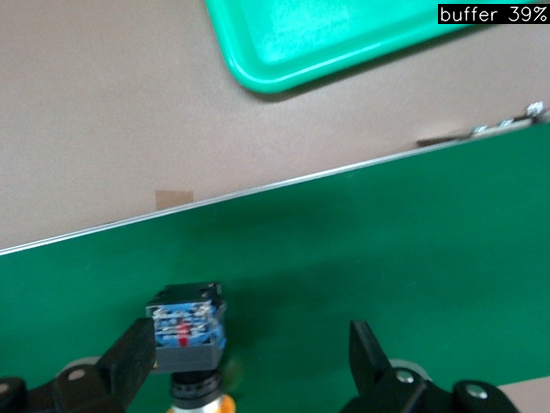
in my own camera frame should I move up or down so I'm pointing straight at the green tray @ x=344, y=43 up
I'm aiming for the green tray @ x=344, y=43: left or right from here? right
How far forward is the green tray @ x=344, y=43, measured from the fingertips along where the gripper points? about 8.2 cm
